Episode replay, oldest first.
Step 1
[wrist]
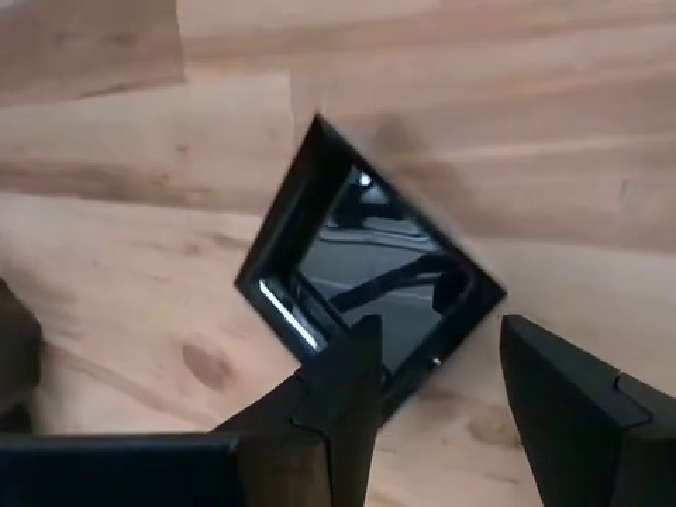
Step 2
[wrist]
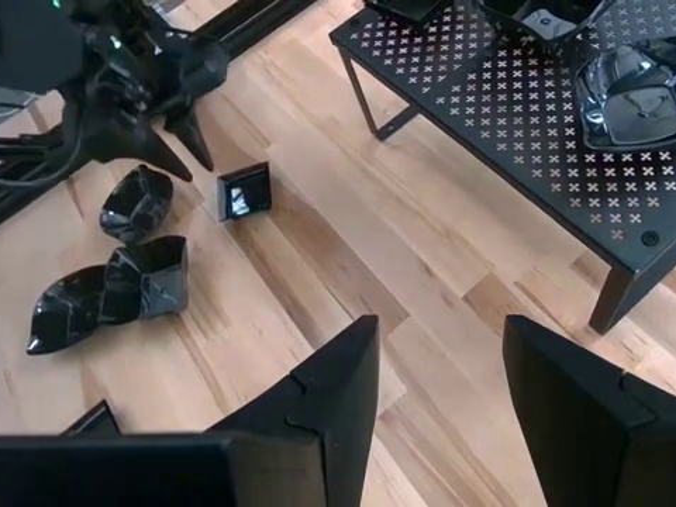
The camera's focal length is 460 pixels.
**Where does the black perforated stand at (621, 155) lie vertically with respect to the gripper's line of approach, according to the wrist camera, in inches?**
You need 0.5 in up.

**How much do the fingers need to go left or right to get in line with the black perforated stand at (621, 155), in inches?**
Roughly 5.1 in right.

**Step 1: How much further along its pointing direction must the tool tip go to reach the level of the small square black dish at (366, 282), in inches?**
1.0 in more.

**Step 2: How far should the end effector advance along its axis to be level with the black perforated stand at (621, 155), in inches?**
About 7.9 in along the axis.

